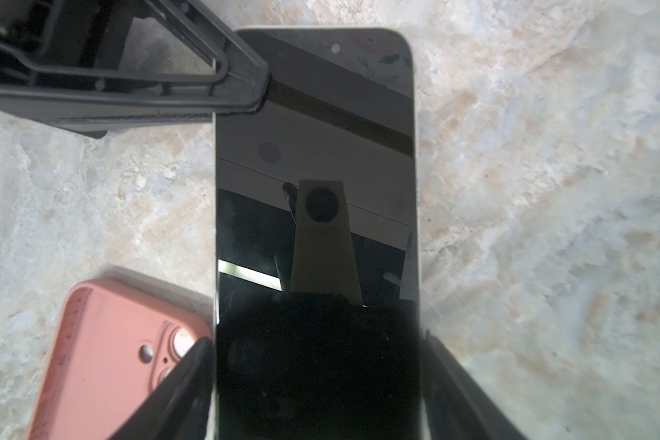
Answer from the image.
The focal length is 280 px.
What left-right shift would put the TCP in line with the dark-screened phone seen at (x=316, y=161)?
right: 0.1 centimetres
Can you tell how far the dark-screened phone seen at (x=316, y=161) is from the camera?
9.9 centimetres
How much up or down, in tool terms, separates the jaws' aim from the dark-screened phone seen at (x=316, y=161)?
up: 5.3 centimetres
